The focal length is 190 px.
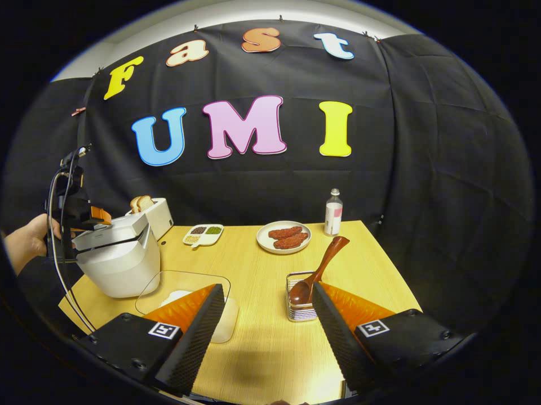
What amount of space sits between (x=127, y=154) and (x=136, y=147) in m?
0.070

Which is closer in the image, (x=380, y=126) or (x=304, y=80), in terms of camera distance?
(x=304, y=80)

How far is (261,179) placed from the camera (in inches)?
32.06

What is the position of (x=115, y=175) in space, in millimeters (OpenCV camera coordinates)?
(-796, -164, 668)

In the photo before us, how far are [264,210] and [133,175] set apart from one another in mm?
719

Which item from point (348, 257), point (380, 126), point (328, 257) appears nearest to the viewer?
point (328, 257)

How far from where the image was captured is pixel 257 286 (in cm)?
43.1

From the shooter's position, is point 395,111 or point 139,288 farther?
point 395,111

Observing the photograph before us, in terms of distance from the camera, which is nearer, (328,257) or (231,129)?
(328,257)

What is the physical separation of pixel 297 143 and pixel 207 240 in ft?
1.958

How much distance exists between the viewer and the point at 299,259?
53.9cm

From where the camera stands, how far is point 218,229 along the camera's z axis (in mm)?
735

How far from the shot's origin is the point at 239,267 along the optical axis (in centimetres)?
51.2

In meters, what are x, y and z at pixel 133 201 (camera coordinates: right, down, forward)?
(-0.567, -0.008, 0.596)

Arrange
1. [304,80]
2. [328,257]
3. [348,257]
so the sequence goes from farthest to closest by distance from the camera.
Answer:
[304,80] > [348,257] > [328,257]

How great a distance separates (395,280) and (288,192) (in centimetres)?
61.6

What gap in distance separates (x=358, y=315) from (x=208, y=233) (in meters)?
0.708

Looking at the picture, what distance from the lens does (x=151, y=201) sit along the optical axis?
26.62 inches

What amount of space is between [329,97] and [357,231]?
0.683 m

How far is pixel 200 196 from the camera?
0.836m

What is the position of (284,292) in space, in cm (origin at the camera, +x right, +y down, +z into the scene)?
(3.6, 25.9, 40.4)

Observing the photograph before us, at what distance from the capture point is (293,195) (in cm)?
84.8

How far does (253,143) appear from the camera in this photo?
0.752m
